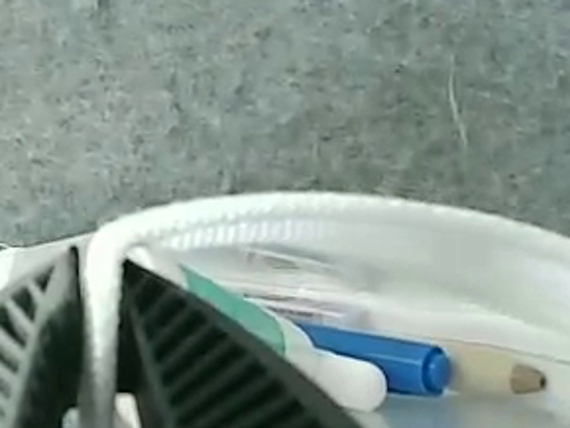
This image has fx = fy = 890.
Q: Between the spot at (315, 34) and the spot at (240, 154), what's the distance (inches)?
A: 2.5 inches
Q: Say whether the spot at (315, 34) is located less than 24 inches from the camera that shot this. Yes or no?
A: Yes
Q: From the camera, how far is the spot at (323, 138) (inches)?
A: 14.3 inches
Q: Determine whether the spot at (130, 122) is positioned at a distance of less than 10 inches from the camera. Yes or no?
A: No
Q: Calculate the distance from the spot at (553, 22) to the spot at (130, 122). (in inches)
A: 7.2 inches
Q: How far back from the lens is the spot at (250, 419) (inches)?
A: 3.8 inches
